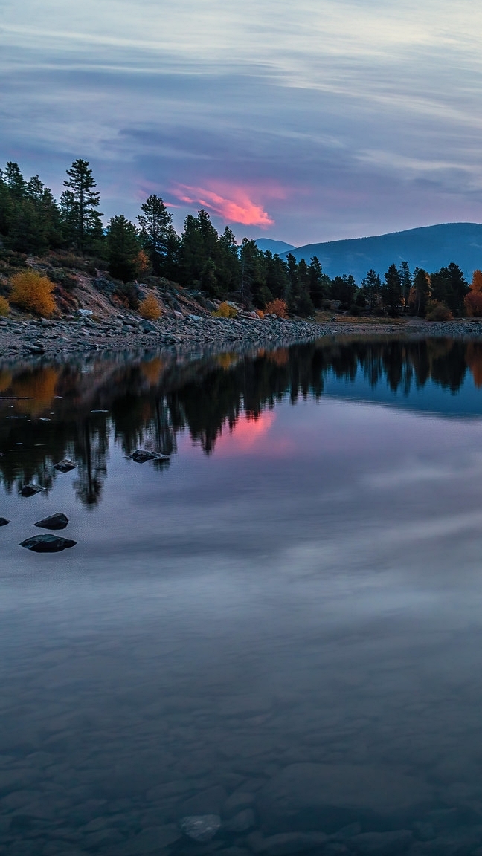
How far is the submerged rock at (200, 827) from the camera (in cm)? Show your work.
Edges: (180, 828), (221, 824)
Real size: about 30.6 cm
Size in the image = sqrt((221 - 180)^2 + (828 - 824)^2) = 41 px
Focal length: about 730 px
Distance = focal length * real size / size in the image = 730 * 30.6 / 41 = 544.8 cm
